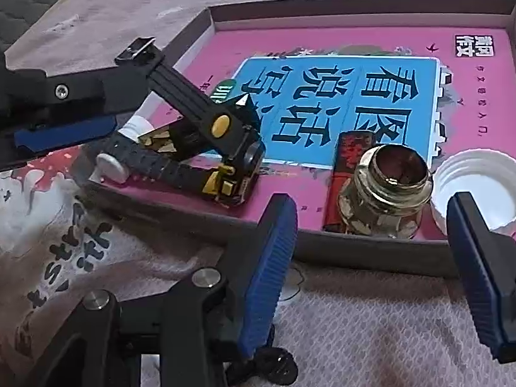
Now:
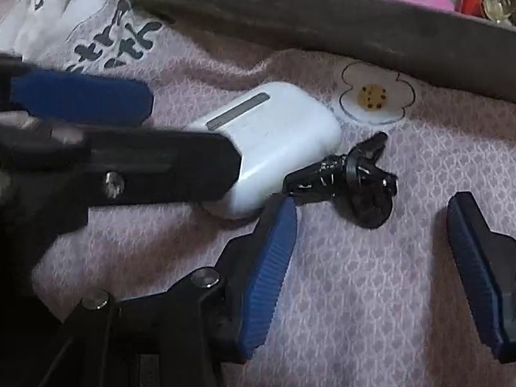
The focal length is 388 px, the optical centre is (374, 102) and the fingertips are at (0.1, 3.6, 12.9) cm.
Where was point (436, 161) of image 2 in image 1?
[324, 325]
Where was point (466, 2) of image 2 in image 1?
[332, 192]
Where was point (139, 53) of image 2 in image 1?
[100, 254]
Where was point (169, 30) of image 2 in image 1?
[118, 231]
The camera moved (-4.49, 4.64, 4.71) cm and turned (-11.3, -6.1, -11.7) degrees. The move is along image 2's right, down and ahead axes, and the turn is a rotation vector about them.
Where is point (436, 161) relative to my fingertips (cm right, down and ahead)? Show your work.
In image 1: (324, 325)
Lens distortion: too large to triangulate
Estimated depth: about 13.6 cm
Right of the camera = (x - centre x) * depth / focal length = (436 - 374) * 13.6 / 388 = 2.2 cm
Down from the camera = (y - centre y) * depth / focal length = (161 - 102) * 13.6 / 388 = 2.1 cm
From the fingertips = (right, down, depth) - fingertips = (2.2, 2.1, 13.6) - (0.1, 3.6, 12.9) = (2.1, -1.5, 0.7) cm
Between the fingers? maybe
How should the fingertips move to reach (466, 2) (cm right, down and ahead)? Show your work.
In image 1: (332, 192)
Lens distortion: small
Corrected for the turn = (332, 192) rotated by (11.3, 6.1, 11.7) degrees = (365, 108)
Parallax in y = 108 - 2 = 106 px
Pixels from centre = 108 - 102 = 6 px
Depth = (focal length * move down - pixels from centre * move ahead) / parallax = (388 * 4.64 - 6 * 4.71) / 106 = (1800.32 - 28.26) / 106 = 1772.06 / 106 = 16.7 cm
Right of the camera: about 4.1 cm
Down from the camera: about -4.5 cm
From the fingertips = (right, down, depth) - fingertips = (4.1, -4.5, 16.7) - (0.1, 3.6, 12.9) = (4.0, -8.1, 3.8) cm
Between the fingers? no
